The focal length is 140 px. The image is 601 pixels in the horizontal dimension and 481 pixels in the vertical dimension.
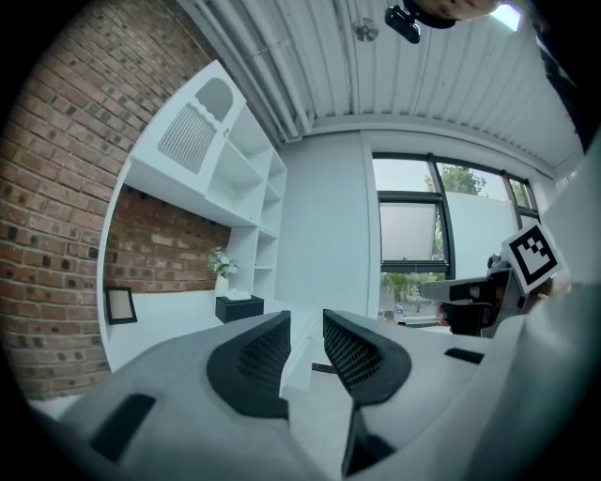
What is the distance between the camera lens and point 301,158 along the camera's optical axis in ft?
5.15

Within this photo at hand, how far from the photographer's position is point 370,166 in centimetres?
131.0

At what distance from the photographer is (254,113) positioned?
1112mm

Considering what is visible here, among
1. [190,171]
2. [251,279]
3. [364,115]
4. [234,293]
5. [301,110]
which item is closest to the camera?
[190,171]

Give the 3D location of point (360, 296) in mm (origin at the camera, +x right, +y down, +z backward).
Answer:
(481, 473, -1111)

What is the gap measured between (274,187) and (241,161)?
0.51 meters

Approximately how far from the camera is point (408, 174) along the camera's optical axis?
1486 millimetres

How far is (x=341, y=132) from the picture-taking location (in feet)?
4.97

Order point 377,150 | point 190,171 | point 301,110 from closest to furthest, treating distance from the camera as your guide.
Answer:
point 190,171
point 301,110
point 377,150

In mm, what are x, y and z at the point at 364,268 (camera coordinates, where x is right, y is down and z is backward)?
(527, 237, -1149)

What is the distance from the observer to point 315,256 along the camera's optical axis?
128.0 cm

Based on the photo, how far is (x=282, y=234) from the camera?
1.41 metres

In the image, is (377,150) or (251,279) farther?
(377,150)

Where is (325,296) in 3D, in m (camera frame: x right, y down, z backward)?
(0.193, 0.488, -1.184)

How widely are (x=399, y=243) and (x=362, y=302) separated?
87.0 centimetres

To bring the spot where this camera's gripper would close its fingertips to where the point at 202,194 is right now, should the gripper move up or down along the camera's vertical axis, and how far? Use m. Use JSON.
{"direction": "up", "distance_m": 0.227}

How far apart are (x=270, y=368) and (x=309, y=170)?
167.6 cm

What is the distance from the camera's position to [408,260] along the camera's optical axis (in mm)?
1316

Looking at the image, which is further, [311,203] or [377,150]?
[377,150]

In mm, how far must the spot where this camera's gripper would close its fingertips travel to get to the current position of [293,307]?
881

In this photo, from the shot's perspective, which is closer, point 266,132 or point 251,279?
point 251,279

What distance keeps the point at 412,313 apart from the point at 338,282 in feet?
3.66

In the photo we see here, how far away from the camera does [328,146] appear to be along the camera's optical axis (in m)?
1.52

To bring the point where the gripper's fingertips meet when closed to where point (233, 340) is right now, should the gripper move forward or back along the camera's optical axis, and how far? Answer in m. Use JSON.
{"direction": "back", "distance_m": 0.047}

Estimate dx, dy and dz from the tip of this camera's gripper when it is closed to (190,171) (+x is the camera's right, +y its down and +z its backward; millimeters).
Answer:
(-406, -298, -282)

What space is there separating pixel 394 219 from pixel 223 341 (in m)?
1.87

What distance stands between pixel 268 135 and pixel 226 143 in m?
1.12
